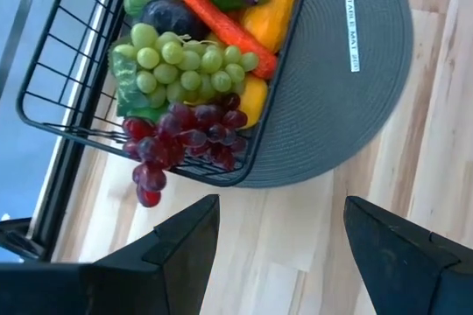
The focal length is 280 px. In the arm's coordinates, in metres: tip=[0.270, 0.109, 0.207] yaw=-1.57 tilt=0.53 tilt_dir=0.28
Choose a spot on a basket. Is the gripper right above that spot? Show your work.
Basket: pixel (60, 115)
Where the gripper would land: (302, 206)
Offset right in the image ≈ -0.329 m
Offset up in the image ≈ 0.125 m
Image right, in the arm's axes = (cos(yaw), sin(yaw)) = (cos(-1.57), sin(-1.57)) = (0.001, -1.000)
Image up, in the arm's axes = (-sin(yaw), cos(yaw)) = (1.000, 0.001)
Move = offset right × image right + offset up × image up = -0.329 × (0.001, -1.000) + 0.125 × (1.000, 0.001) = (0.125, 0.329) m
New position = tip + move = (0.270, 0.109) + (0.125, 0.329) = (0.395, 0.438) m
Length of the move = √(0.125² + 0.329²) = 0.352 m
Lined up (within 0.02 m)? 0.352 ≥ 0.02, so no
